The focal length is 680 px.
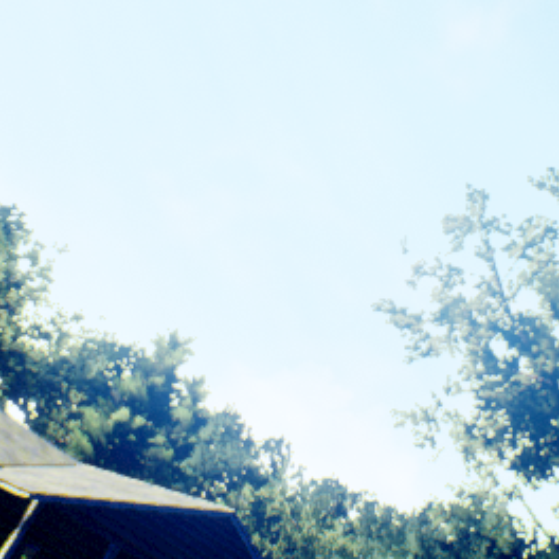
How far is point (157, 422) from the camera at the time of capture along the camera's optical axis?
66.0 metres

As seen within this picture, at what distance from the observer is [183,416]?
73093 mm

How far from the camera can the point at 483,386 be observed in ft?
94.0

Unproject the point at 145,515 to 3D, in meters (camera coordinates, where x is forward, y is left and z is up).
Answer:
(19.75, 3.61, -6.21)

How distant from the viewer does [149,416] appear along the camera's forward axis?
221 ft

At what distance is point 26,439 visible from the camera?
86.7 feet

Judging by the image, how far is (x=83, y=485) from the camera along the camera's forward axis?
67.4 ft

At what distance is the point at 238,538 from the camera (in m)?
21.6

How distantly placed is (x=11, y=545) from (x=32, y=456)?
7.99 m

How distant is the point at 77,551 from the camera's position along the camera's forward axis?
23.7m

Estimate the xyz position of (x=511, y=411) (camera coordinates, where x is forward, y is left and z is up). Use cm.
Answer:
(2473, -825, -448)

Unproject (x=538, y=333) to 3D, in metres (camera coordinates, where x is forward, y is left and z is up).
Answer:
(24.80, -9.41, -1.78)

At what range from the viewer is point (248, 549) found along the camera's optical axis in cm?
2116
